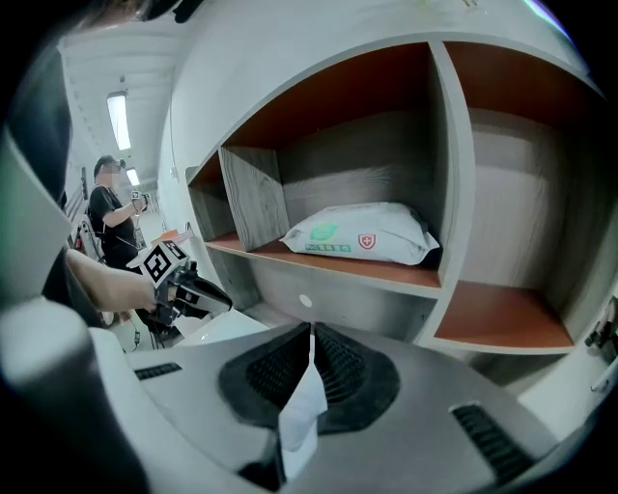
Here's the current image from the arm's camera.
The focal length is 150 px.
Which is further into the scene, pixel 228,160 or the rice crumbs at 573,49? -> Rice crumbs not visible.
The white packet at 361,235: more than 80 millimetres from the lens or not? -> Yes.
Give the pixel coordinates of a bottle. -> Bottle not found.
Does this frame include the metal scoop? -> No.
